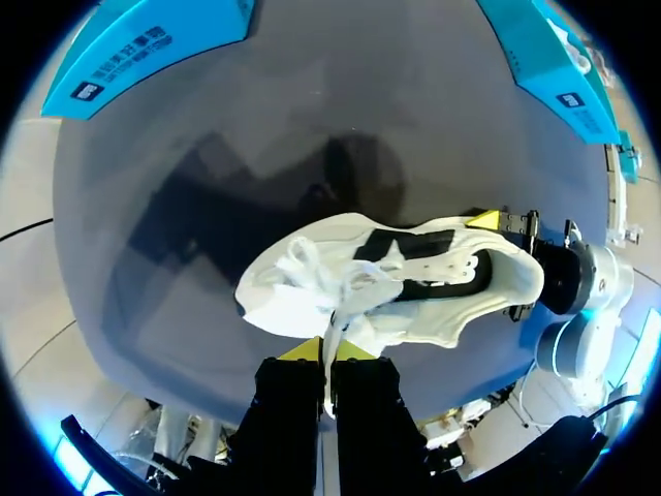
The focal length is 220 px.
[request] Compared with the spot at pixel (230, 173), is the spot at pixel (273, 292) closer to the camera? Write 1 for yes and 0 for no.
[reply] 1
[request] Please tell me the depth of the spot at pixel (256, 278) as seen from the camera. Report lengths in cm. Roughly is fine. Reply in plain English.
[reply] I'd say 18 centimetres.
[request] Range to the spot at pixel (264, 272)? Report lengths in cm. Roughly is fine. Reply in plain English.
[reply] Depth: 18 centimetres.
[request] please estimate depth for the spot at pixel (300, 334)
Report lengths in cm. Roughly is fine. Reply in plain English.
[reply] 19 centimetres from the camera.
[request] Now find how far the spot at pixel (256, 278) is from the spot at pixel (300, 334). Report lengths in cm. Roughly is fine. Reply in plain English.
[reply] I get 6 centimetres.
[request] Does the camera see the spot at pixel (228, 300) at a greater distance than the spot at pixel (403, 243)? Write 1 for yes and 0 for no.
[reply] 1
